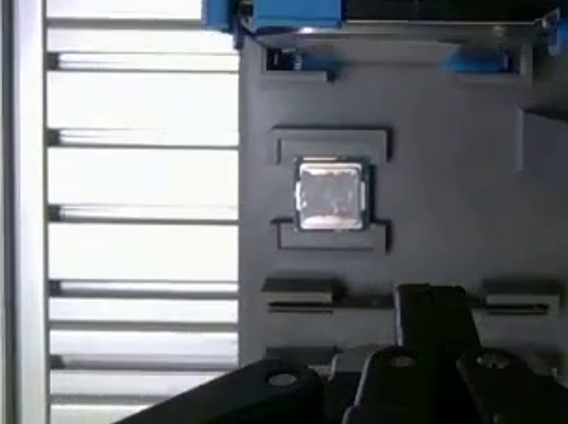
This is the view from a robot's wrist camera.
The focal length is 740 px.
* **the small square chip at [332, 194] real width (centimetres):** 3.5
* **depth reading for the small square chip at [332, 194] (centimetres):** 35.9
